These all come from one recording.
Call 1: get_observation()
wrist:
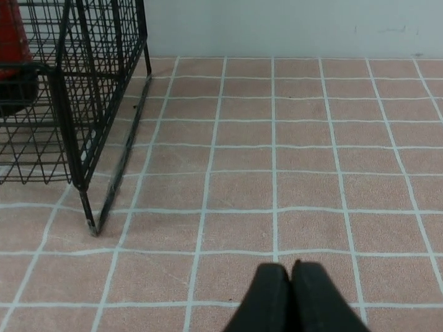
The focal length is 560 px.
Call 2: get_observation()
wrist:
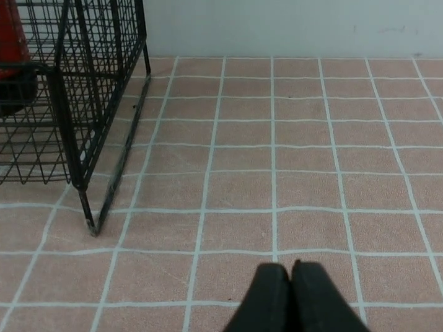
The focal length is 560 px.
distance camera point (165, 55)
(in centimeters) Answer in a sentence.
The estimated depth of point (165, 55) from the camera is 59.9 cm.
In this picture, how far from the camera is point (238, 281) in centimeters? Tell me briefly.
Point (238, 281) appears at a camera distance of 33.4 cm.
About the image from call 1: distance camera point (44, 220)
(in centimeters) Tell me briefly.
Measured from the camera, point (44, 220) is 38.8 cm away.
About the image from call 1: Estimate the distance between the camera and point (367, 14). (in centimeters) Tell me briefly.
Point (367, 14) is at a depth of 54.9 cm.
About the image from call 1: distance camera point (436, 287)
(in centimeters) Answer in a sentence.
The distance between the camera and point (436, 287) comes out to 32.0 cm.
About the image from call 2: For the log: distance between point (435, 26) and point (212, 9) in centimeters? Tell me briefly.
The distance of point (435, 26) from point (212, 9) is about 22.4 cm.
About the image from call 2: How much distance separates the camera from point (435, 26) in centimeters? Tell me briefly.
The range from the camera to point (435, 26) is 54.7 cm.
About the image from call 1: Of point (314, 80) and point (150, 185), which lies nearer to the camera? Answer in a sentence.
Looking at point (314, 80) and point (150, 185), what sits nearer the lens is point (150, 185).
